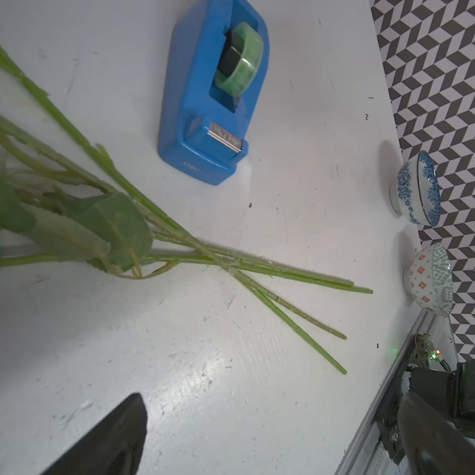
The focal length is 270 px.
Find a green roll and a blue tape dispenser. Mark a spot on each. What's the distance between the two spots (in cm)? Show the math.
Green roll: pixel (242, 51), depth ≈ 16.9 cm
Blue tape dispenser: pixel (218, 54), depth ≈ 17.1 cm
Difference in the image plane ≈ 1.5 cm
Depth difference = 17.1 - 16.9 = 0.2 cm
Distance = √(difference in the image plane² + depth difference²) = √(1.5² + 0.2²) = 1.5 cm
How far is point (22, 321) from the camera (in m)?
0.131
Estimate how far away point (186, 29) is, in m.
0.183
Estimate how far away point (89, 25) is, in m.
0.164
